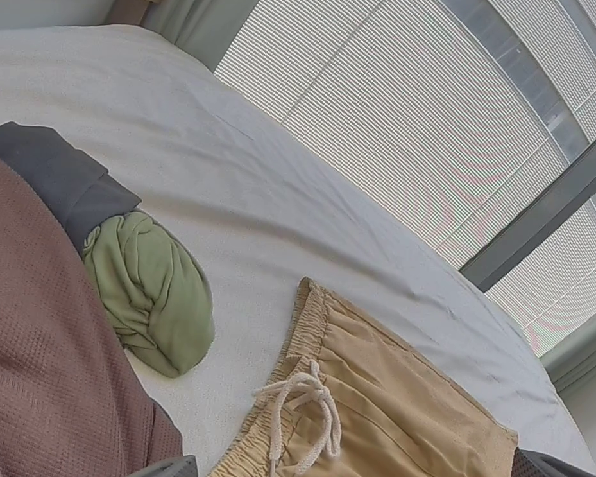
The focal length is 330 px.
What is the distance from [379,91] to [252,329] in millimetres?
1082

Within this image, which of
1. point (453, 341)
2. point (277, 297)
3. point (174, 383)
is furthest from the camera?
point (453, 341)

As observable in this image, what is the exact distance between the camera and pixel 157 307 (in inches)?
8.79

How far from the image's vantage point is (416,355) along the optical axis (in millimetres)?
447

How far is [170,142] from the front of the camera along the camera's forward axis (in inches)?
18.93

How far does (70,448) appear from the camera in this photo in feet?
0.409

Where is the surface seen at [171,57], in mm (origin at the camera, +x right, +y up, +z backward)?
(-343, 486, -835)

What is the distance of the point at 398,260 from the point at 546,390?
780 millimetres

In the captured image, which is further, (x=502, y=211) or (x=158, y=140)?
(x=502, y=211)

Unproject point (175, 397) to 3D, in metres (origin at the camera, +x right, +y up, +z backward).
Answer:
(-0.090, -0.109, -0.214)

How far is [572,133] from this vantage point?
1.109 meters

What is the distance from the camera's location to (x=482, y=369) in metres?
0.600

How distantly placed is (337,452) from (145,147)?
41.7 cm

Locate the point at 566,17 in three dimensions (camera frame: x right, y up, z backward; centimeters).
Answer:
(97.0, 90.6, -91.3)

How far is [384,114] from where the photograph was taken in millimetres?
1172

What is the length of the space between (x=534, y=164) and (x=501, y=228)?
1.056ft

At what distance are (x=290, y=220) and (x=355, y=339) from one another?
25.2 centimetres

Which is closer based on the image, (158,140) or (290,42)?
(158,140)

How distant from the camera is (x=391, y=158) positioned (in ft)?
4.092

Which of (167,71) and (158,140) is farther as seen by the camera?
(167,71)

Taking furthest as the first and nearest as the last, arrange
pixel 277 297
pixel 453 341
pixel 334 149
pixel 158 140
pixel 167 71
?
pixel 334 149 → pixel 167 71 → pixel 453 341 → pixel 158 140 → pixel 277 297

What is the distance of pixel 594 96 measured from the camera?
102.5 cm

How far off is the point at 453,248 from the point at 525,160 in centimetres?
49.7
